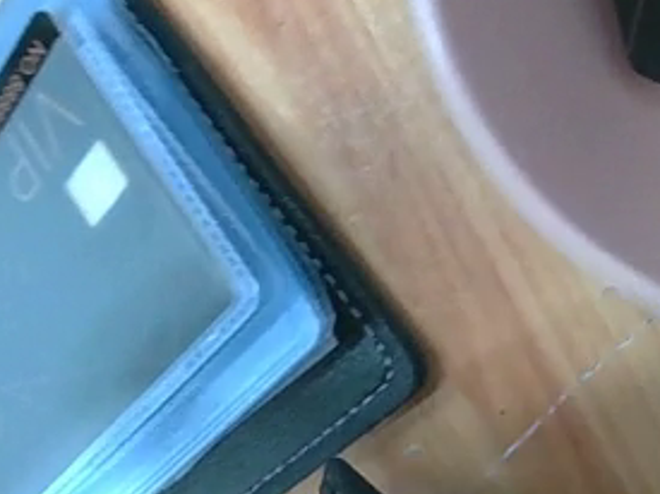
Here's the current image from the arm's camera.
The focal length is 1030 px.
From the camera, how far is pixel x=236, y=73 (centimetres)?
15.3 centimetres
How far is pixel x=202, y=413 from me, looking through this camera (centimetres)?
15.0 centimetres
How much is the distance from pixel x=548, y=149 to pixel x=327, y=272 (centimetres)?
5.8 centimetres
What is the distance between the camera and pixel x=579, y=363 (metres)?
0.135 metres
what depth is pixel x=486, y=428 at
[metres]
0.144 metres
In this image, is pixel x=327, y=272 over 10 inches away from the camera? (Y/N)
N
